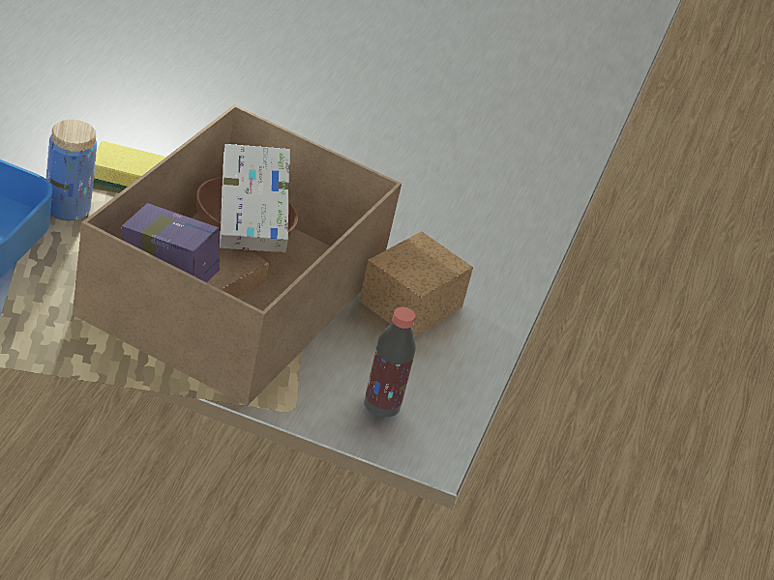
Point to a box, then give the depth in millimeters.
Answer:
(175, 240), 2541 millimeters

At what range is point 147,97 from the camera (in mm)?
3124

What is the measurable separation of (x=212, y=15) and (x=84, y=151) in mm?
696

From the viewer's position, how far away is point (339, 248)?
103.79 inches

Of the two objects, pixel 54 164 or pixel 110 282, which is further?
pixel 54 164

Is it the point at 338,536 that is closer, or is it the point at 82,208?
the point at 82,208

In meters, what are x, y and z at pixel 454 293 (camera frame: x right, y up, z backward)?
(0.102, -0.005, -2.786)

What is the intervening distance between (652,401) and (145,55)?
1.364m

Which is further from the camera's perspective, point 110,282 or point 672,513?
point 672,513

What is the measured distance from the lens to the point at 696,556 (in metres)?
3.569

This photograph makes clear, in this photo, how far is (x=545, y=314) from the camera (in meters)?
4.068

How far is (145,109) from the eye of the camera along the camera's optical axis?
309.5 centimetres

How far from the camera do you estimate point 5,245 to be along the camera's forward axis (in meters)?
2.662

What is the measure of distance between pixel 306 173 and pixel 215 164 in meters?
0.148

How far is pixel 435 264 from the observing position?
9.102ft

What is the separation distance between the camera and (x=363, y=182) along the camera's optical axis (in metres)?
2.796

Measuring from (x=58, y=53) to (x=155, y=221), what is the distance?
722 millimetres

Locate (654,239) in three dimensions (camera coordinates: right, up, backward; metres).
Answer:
(0.636, 0.121, -4.369)

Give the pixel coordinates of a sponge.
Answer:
(122, 164)
